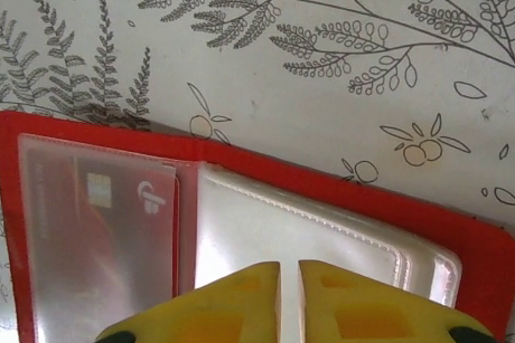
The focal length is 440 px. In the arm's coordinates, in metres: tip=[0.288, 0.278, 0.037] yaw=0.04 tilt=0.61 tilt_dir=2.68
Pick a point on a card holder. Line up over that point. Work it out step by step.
Card holder: at (236, 228)
Where the gripper would land: (326, 248)
Offset right in the picture ≈ -0.028 m
Offset up in the picture ≈ -0.001 m
Picture right, in the arm's axes = (cos(yaw), sin(yaw)) = (cos(0.04), sin(0.04)) = (0.999, 0.040)
Picture up, in the arm's axes = (-sin(yaw), cos(yaw)) = (-0.040, 0.999)
Move = offset right × picture right + offset up × picture up = -0.028 × (0.999, 0.040) + (-0.001) × (-0.040, 0.999) = (-0.028, -0.002) m
Target = tip + move = (0.288, 0.278) + (-0.028, -0.002) = (0.260, 0.276) m
Distance to move = √((-0.028)² + (-0.002)²) = 0.028 m
Lined up before the move (within 0.02 m)? 0.028 ≥ 0.02, so no
